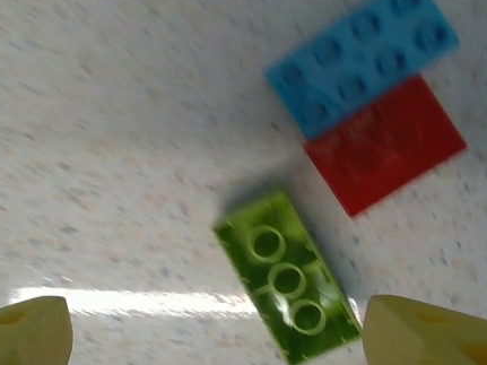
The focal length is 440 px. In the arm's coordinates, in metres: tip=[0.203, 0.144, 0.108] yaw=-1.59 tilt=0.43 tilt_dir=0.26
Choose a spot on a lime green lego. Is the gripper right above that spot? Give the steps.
Lime green lego: at (292, 287)
Going straight down, the gripper lands at: (240, 232)
Error right in the picture ≈ 0.019 m
Error up in the picture ≈ -0.021 m
Picture right, in the arm's axes = (cos(yaw), sin(yaw)) = (cos(-1.59), sin(-1.59)) = (-0.019, -1.000)
Picture up, in the arm's axes = (-sin(yaw), cos(yaw)) = (1.000, -0.019)
Move = error right · picture right + error up · picture up = 0.019 · (-0.019, -1.000) + (-0.021) · (1.000, -0.019) = (-0.021, -0.019) m
Target = tip + move = (0.203, 0.144) + (-0.021, -0.019) = (0.182, 0.125) m
Length of the move = √((-0.021)² + (-0.019)²) = 0.028 m
Lined up (within 0.02 m)? 0.028 ≥ 0.02, so no
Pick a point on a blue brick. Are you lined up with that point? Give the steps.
Blue brick: at (397, 33)
Going straight down, the gripper lands at: (240, 232)
Error right in the picture ≈ 0.057 m
Error up in the picture ≈ 0.074 m
Picture right, in the arm's axes = (cos(yaw), sin(yaw)) = (cos(-1.59), sin(-1.59)) = (-0.019, -1.000)
Picture up, in the arm's axes = (-sin(yaw), cos(yaw)) = (1.000, -0.019)
Move = error right · picture right + error up · picture up = 0.057 · (-0.019, -1.000) + 0.074 · (1.000, -0.019) = (0.073, -0.058) m
Target = tip + move = (0.203, 0.144) + (0.073, -0.058) = (0.276, 0.086) m
Length of the move = √(0.073² + (-0.058)²) = 0.093 m
Lined up (within 0.02 m)? 0.093 ≥ 0.02, so no
